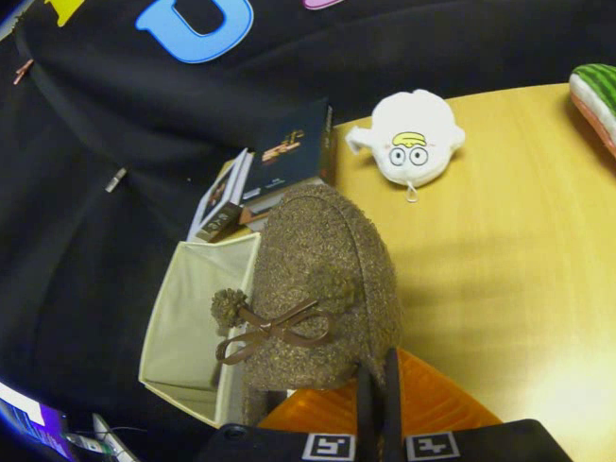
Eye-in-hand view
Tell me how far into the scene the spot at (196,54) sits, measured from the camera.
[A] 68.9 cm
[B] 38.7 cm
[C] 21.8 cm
A
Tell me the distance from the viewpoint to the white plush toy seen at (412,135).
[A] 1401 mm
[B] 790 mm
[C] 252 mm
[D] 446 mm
D
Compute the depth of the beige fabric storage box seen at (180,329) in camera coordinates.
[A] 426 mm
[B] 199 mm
A
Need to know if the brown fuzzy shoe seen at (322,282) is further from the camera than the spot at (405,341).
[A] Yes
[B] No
B
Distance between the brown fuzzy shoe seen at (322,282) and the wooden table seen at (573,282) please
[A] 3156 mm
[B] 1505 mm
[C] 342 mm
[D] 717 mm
C
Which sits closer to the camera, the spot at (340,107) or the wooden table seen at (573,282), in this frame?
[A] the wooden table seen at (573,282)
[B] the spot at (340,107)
A
